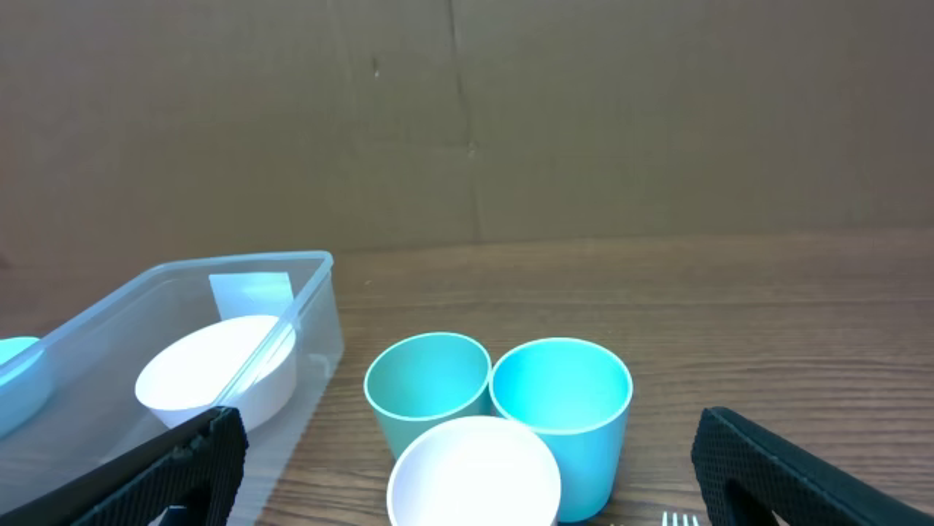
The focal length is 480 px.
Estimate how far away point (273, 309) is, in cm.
44.8
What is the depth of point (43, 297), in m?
0.668
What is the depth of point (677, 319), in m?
0.435
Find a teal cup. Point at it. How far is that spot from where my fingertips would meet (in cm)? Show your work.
Where the fingertips would meet: at (461, 435), depth: about 9.5 cm
Teal cup: at (562, 380), depth: about 29.5 cm
Forward = object depth - fingertip depth = 29.5 - 9.5 = 20.0 cm
Right of the fingertips: about 6.2 cm
Down from the fingertips: about 3.9 cm
Straight-line distance = sqrt(forward^2 + right^2 + down^2) = sqrt(20.0^2 + 6.2^2 + 3.9^2) = 21.3 cm
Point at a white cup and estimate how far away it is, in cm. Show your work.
Location: (475, 475)
Edge pixels: (393, 471), (558, 471)
Size in the image = 558 - 393 = 165 px
Real size: about 7.4 cm
Depth = focal length * real size / size in the image = 480 * 7.4 / 165 = 21.5 cm
